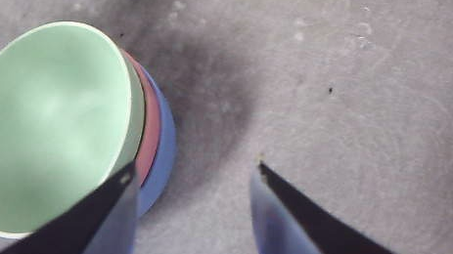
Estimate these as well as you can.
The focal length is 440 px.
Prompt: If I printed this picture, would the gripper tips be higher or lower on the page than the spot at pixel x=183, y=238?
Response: higher

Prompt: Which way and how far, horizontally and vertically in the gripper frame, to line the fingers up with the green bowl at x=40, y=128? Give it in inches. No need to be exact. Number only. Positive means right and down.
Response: [-5, 4]

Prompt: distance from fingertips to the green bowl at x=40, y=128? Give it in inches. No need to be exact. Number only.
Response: 10

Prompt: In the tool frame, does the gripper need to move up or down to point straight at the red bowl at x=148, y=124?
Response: down

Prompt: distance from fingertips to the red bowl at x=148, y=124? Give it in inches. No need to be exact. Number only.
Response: 6

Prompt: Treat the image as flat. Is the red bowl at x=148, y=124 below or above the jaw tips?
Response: above

